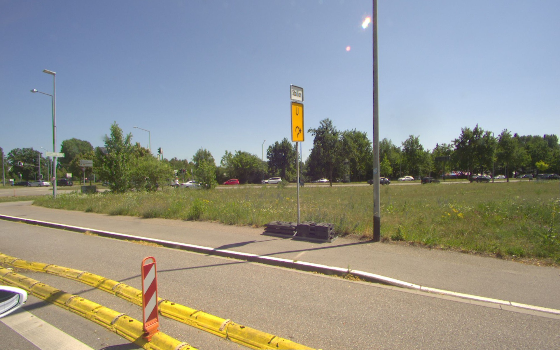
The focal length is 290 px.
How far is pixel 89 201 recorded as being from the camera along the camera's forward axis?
1533cm

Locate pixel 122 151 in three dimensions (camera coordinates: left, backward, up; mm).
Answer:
(13410, -24284, 2346)

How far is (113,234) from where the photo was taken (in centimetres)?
801

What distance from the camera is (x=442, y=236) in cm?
645

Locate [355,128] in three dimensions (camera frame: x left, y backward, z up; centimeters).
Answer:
(-1934, -7380, 1279)

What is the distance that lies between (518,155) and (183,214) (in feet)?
218

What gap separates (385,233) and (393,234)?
0.19 m

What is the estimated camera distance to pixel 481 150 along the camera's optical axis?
5203 centimetres

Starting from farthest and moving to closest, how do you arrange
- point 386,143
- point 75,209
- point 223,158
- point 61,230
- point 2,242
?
point 386,143 > point 223,158 > point 75,209 > point 61,230 > point 2,242

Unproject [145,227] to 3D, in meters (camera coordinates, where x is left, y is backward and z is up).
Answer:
(4.13, -8.75, -1.38)

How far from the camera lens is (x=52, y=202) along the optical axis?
1576 centimetres

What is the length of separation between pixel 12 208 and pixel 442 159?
88143 millimetres

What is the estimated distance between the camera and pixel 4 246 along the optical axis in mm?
6510

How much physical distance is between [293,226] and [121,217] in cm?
750

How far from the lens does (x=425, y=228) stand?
7.37 metres

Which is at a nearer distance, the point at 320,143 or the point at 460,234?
the point at 460,234

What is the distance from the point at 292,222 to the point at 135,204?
301 inches

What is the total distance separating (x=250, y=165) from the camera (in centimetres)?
6887

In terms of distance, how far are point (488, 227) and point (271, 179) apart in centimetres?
5663

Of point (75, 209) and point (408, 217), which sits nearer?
point (408, 217)

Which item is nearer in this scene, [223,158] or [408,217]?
[408,217]

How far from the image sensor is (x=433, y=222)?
8056 mm

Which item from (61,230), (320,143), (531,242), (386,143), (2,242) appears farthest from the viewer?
(386,143)
